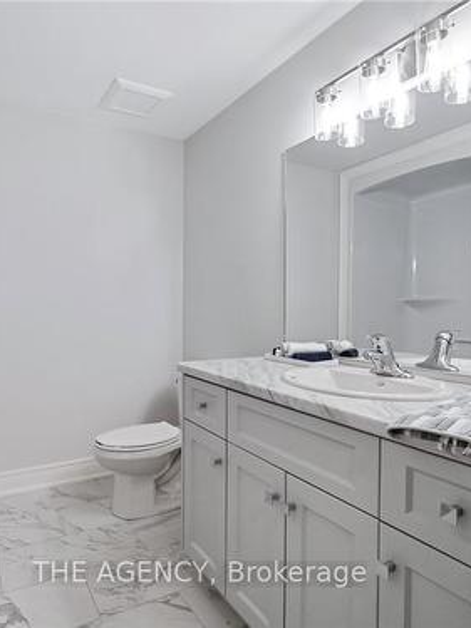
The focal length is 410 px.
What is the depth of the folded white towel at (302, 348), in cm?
176.0
